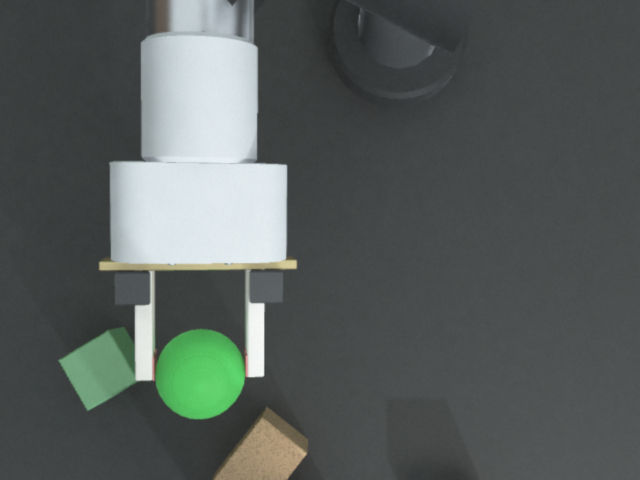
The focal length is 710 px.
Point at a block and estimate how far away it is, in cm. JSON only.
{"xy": [101, 367], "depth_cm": 53.7}
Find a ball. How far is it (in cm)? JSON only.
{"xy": [200, 374], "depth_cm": 42.8}
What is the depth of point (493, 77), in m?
0.60
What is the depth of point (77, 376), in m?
0.54
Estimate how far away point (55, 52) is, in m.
0.60
